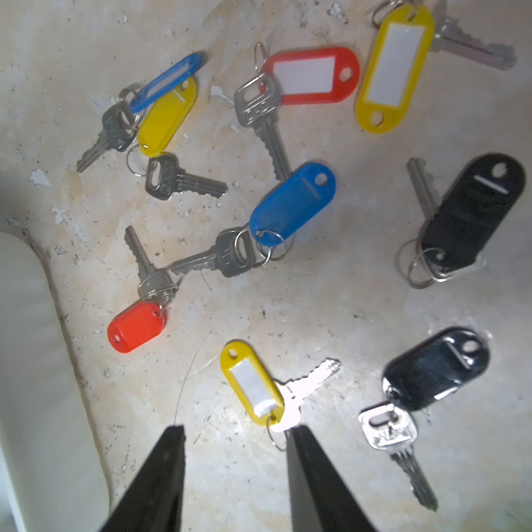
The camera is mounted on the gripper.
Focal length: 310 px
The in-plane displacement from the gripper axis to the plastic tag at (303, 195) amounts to 3.9 centimeters right and 5.0 centimeters up.
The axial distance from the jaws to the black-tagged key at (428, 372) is 4.8 centimeters.
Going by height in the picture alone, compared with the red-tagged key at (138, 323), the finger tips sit lower.
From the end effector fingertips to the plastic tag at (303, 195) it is 11.1 centimeters.
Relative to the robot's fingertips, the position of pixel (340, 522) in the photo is lower.
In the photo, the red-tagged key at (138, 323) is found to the left of the gripper.
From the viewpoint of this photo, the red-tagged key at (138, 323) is 19.7 centimeters away.
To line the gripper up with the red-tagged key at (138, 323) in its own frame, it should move 5.5 centimeters left and 2.9 centimeters down.
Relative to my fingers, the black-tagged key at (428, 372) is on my right.
